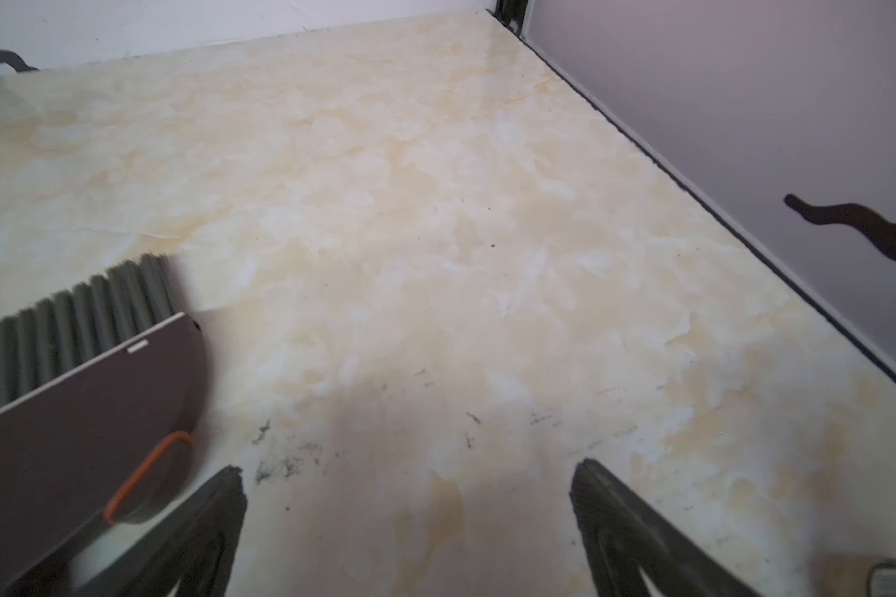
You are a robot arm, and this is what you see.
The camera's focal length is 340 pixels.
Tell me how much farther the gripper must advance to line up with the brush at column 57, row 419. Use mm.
37 mm.

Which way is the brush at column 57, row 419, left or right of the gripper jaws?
Left.

